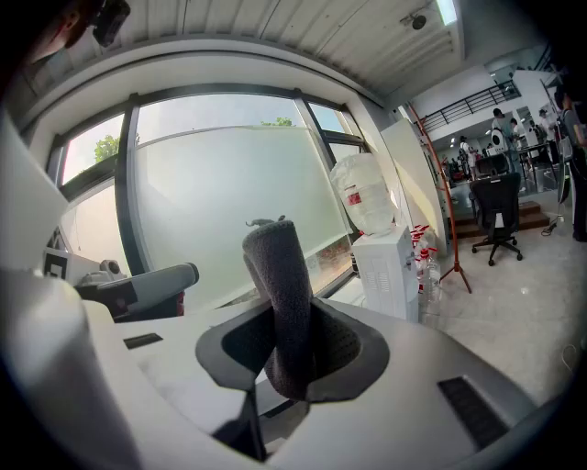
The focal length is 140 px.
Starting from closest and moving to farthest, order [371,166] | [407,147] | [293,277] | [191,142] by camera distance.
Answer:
[293,277] < [371,166] < [191,142] < [407,147]

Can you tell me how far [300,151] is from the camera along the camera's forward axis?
1267mm

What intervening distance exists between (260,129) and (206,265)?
1.218 m

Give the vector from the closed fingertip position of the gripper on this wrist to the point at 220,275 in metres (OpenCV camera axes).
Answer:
(-0.483, 0.233, 0.722)

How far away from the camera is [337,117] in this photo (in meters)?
1.770

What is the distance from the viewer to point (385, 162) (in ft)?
5.331

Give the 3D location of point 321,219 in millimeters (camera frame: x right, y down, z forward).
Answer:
(250, -119, 1285)

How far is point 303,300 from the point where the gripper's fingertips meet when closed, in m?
0.025

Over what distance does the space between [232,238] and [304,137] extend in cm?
126.6

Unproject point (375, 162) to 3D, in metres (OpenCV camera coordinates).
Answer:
(0.456, -0.398, 0.670)

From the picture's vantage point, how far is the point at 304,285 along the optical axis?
0.090m

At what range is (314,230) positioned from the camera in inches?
48.08

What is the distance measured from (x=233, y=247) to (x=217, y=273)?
0.656 ft

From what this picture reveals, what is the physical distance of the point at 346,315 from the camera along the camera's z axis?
0.234ft

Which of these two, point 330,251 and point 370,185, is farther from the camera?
point 330,251

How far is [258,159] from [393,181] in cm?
178.6

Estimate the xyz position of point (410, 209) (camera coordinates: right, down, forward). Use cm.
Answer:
(162.4, -32.0, 160.7)

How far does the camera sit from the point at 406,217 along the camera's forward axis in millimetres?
1647

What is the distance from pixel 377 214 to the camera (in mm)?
672

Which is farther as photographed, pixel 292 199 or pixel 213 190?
pixel 292 199

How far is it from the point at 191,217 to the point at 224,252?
12.84 inches

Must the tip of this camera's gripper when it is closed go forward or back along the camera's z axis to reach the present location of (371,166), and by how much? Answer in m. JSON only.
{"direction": "forward", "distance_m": 0.536}

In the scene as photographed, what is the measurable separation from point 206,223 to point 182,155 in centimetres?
56.5

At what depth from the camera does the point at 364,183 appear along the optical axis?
66.2cm

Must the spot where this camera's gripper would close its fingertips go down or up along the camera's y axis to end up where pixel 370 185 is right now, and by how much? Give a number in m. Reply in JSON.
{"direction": "up", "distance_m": 0.297}

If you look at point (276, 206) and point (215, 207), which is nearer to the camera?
point (215, 207)

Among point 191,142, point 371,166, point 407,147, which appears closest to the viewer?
point 371,166
